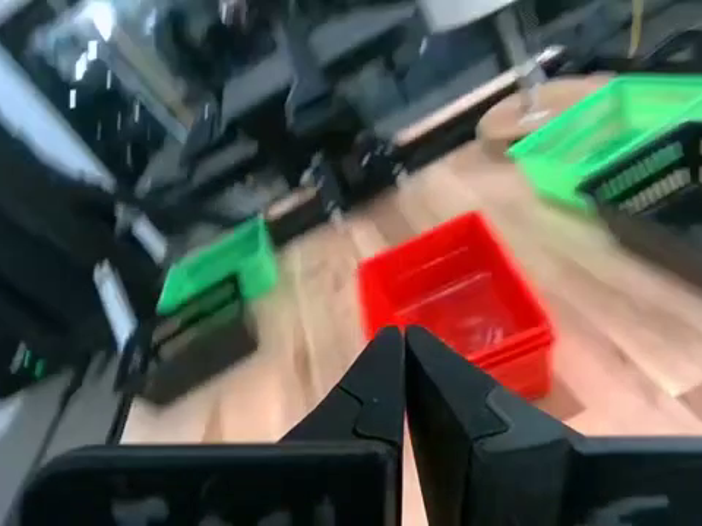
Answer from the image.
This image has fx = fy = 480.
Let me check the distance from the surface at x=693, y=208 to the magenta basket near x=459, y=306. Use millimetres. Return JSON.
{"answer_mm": 202}

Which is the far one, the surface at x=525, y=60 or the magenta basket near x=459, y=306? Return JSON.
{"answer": "surface at x=525, y=60"}

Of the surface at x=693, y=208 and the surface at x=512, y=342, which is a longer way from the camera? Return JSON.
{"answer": "surface at x=693, y=208"}

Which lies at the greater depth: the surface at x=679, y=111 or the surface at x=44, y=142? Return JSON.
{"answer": "surface at x=44, y=142"}

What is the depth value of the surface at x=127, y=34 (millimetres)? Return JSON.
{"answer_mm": 3101}

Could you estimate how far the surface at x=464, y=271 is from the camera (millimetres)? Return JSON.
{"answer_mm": 408}

